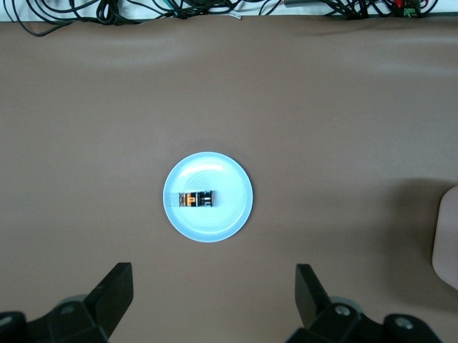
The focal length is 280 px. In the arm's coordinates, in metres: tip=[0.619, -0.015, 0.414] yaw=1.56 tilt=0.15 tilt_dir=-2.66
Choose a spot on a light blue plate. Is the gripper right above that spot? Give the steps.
Light blue plate: at (213, 171)
Spot straight below the gripper: (241, 213)
Gap right in the image ≈ -0.056 m
Gap up in the image ≈ 0.087 m
Image right, in the arm's axes = (cos(yaw), sin(yaw)) = (cos(1.56), sin(1.56)) = (0.011, 1.000)
Image up, in the arm's axes = (-sin(yaw), cos(yaw)) = (-1.000, 0.011)
Move = gap right * image right + gap up * image up = -0.056 * (0.011, 1.000) + 0.087 * (-1.000, 0.011) = (-0.088, -0.055) m
New position = tip + move = (0.619, -0.015) + (-0.088, -0.055) = (0.531, -0.070) m
Distance to move = sqrt((-0.088)^2 + (-0.055)^2) = 0.104 m
Lined up (within 0.02 m)? 0.104 >= 0.02, so no
